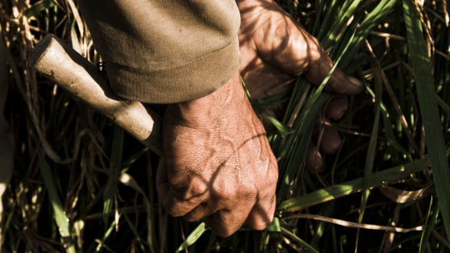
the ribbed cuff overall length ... 0.102 meters.
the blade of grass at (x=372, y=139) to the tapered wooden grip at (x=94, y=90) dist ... 0.256 meters.
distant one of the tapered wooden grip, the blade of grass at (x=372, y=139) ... The blade of grass.
